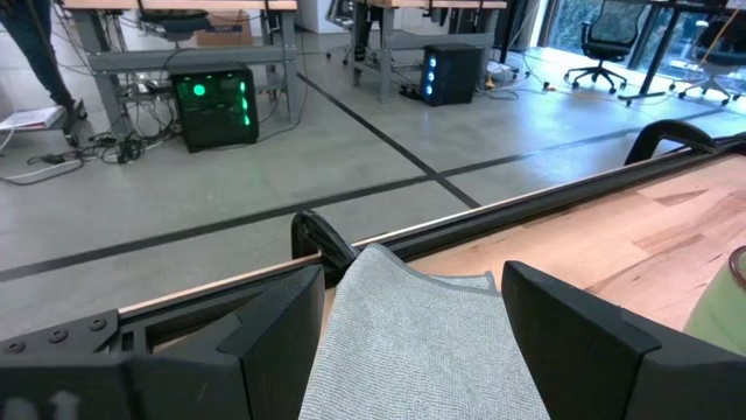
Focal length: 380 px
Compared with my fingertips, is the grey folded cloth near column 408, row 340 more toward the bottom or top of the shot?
bottom

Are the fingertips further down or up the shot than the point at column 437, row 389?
up

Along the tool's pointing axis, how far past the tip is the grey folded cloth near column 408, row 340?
110 millimeters

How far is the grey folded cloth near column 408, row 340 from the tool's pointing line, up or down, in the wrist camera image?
109 millimeters down

